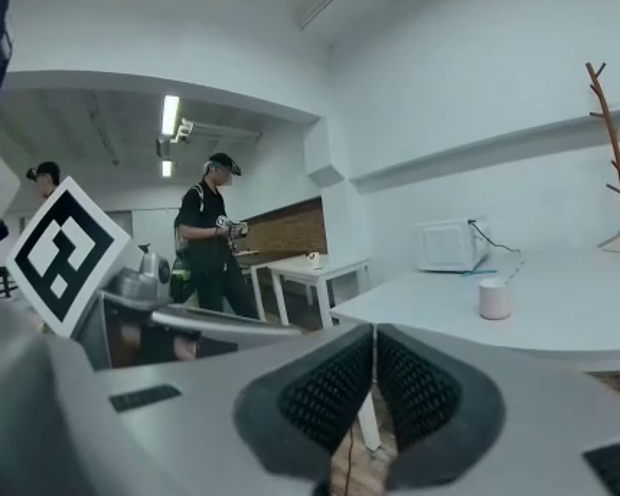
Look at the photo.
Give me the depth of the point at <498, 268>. The point at <498, 268> sits about 29.5 inches away.
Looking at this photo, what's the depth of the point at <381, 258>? Depth: 76.3 inches.
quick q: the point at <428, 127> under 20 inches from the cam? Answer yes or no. No.
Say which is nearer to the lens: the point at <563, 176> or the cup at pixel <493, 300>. The cup at pixel <493, 300>, it seems.
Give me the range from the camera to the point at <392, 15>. Roughly 47.6 inches.
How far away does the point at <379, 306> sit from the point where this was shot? It's about 28.4 inches away.
